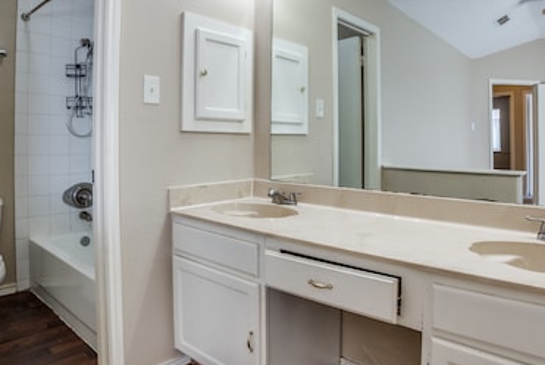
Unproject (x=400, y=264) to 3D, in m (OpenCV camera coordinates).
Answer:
(0.36, 0.22, 1.11)

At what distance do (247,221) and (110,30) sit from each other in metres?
0.97

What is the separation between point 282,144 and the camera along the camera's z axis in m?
2.14

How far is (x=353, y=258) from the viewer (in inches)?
48.0

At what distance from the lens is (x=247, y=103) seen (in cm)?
215

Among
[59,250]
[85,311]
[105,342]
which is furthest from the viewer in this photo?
[59,250]

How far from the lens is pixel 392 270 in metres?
1.14

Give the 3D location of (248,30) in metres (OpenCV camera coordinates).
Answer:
(-0.13, -0.86, 2.13)

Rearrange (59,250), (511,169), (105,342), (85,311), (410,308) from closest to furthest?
(410,308), (511,169), (105,342), (85,311), (59,250)

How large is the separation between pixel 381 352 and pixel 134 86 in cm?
158

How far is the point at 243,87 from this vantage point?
211 cm

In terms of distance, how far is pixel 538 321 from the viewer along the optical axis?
2.98 ft

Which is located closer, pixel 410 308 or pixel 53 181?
pixel 410 308

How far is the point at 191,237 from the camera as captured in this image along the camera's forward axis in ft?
5.77

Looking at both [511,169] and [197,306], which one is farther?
[197,306]

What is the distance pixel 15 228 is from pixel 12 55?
120 cm

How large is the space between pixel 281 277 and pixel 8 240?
7.59 feet

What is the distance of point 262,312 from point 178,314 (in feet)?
1.85

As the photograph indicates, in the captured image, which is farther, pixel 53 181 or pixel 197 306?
pixel 53 181

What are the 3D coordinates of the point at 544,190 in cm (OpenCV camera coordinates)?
(96, 2, 137)

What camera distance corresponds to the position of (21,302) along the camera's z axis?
2.72 m

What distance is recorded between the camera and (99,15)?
1.60 meters

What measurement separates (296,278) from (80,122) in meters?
2.41
